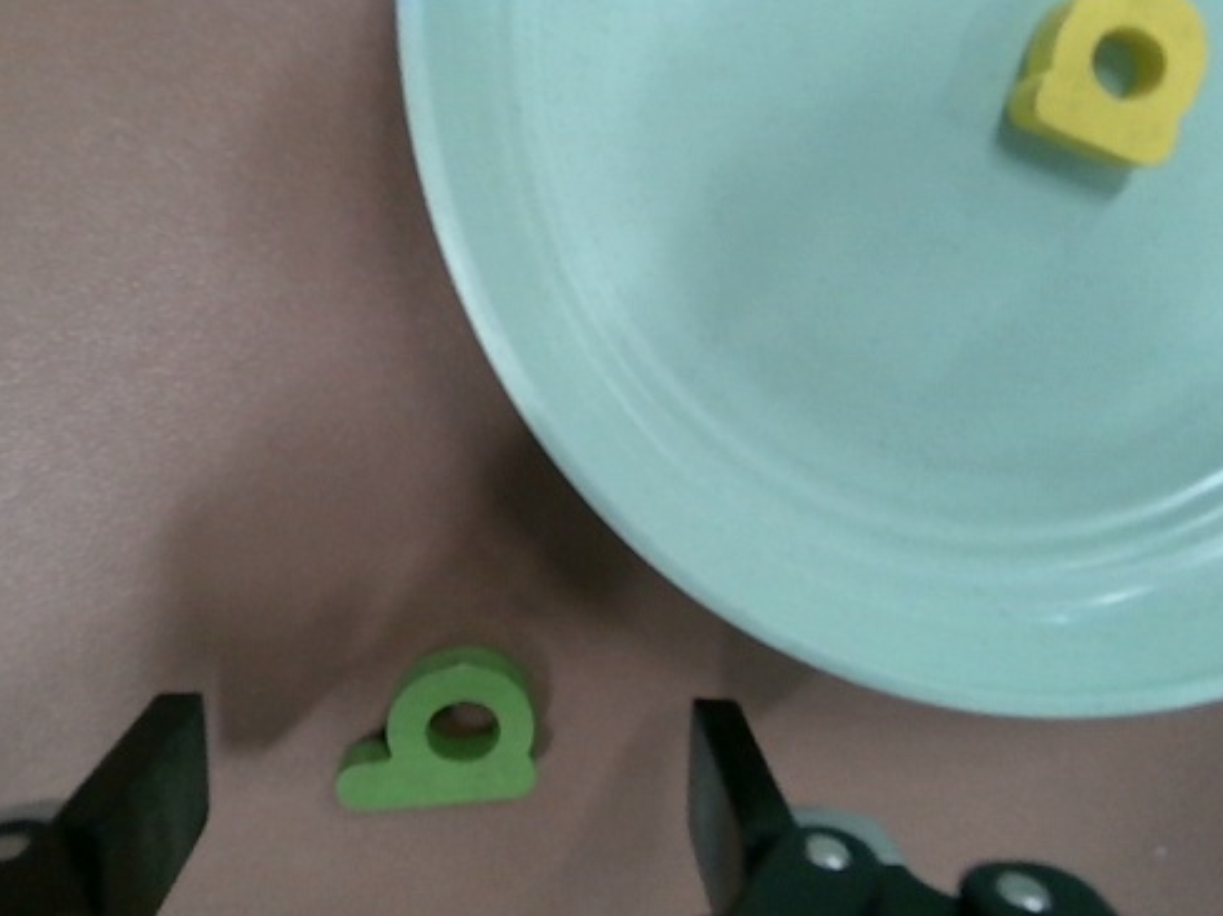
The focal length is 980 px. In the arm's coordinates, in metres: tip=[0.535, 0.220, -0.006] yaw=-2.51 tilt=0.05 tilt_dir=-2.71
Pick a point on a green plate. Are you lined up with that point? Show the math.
Green plate: pixel (763, 275)
Spot straight below the gripper: (455, 733)
Offset right in the picture ≈ 0.049 m
Offset up in the picture ≈ 0.076 m
Picture right, in the arm's axes = (cos(yaw), sin(yaw)) = (cos(-2.51), sin(-2.51)) = (-0.807, -0.590)
Picture up, in the arm's axes = (-sin(yaw), cos(yaw)) = (0.590, -0.807)
Move = offset right × picture right + offset up × picture up = 0.049 × (-0.807, -0.590) + 0.076 × (0.590, -0.807) = (0.005, -0.090) m
New position = tip + move = (0.535, 0.220) + (0.005, -0.090) = (0.540, 0.130) m
Distance to move = √(0.005² + (-0.090)²) = 0.090 m
Lined up (within 0.02 m)? 0.090 ≥ 0.02, so no
